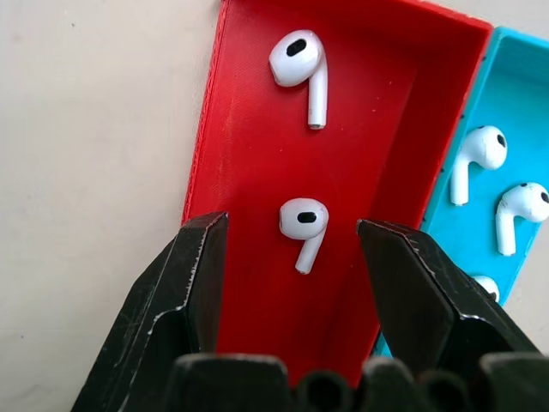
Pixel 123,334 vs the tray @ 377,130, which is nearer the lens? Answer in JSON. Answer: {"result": "pixel 123,334"}
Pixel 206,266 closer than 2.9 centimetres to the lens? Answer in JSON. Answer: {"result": false}
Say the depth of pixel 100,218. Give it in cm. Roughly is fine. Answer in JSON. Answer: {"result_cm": 12}
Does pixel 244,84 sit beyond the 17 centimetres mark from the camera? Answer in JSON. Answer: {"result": false}
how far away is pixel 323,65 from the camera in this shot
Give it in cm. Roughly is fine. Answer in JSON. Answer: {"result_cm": 11}
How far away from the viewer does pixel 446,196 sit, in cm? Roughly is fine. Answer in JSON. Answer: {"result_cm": 13}
